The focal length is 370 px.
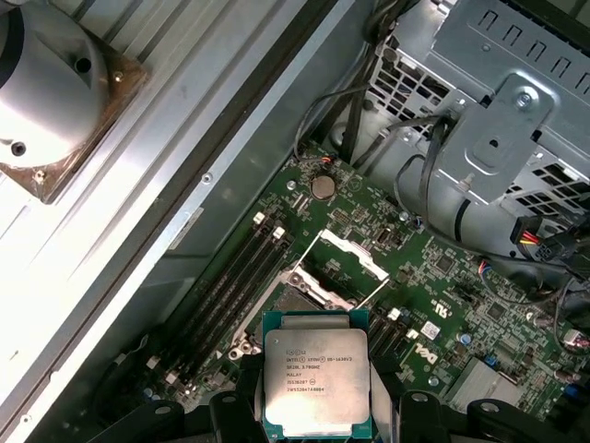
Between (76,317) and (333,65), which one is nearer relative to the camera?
(76,317)

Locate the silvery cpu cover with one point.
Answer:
(362, 257)

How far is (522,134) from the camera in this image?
23.6cm

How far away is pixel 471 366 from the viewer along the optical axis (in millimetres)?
299

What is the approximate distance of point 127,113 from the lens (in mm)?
337

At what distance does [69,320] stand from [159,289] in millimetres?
87

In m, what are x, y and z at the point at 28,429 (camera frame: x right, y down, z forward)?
(-0.123, 0.094, 0.166)

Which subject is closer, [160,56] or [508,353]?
[508,353]

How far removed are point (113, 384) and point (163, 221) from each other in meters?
0.192

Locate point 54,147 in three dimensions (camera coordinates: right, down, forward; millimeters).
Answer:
(-211, -69, 317)

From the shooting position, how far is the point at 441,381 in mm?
304

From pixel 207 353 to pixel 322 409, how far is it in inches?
7.61

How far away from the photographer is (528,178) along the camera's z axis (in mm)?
279

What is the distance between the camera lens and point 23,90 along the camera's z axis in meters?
0.270

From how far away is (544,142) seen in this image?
23.8 centimetres

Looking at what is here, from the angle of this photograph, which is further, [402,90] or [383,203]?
[383,203]

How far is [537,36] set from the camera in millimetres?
240

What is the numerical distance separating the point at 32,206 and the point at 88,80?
0.422ft
